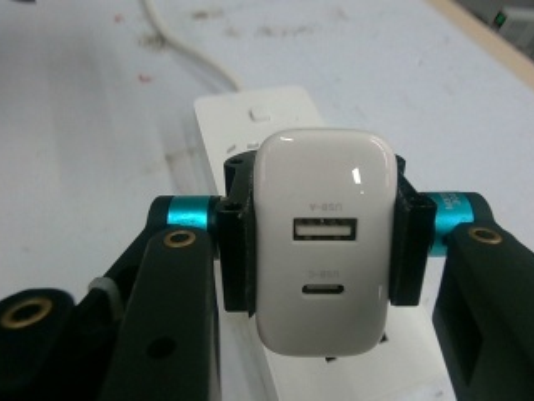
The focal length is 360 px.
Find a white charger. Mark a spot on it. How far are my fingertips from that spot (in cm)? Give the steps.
Where the fingertips would meet: pixel (310, 221), depth ≈ 11.2 cm
White charger: pixel (324, 184), depth ≈ 8.9 cm
Forward = object depth - fingertip depth = 8.9 - 11.2 = -2.3 cm
Right of the fingertips ≈ 0.2 cm
Down from the fingertips ≈ -1.0 cm
Straight-line distance = sqrt(forward^2 + right^2 + down^2) = sqrt((-2.3)^2 + 0.2^2 + (-1.0)^2) = 2.5 cm
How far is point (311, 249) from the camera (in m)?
0.092
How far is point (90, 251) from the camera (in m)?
0.215
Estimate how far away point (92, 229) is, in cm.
22.3
